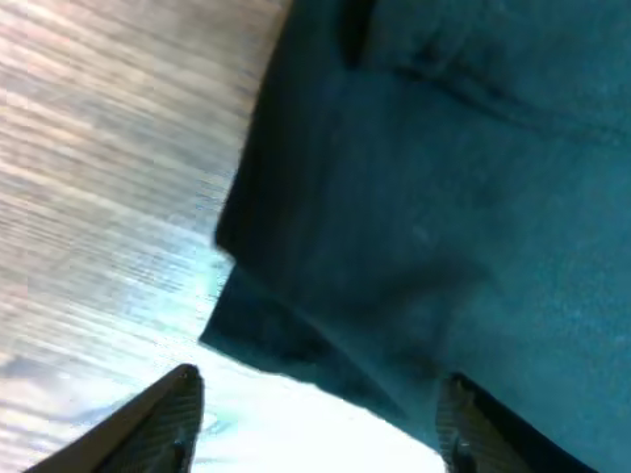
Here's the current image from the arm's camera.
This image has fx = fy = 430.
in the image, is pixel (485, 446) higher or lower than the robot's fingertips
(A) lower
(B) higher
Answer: A
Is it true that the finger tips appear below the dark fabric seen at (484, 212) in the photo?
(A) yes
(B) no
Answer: A
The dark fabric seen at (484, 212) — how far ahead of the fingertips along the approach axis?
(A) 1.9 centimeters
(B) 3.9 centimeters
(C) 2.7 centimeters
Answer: B
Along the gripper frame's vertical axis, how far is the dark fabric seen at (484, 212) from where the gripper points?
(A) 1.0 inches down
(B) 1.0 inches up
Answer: B
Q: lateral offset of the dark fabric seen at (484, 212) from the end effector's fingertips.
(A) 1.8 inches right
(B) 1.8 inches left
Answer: A
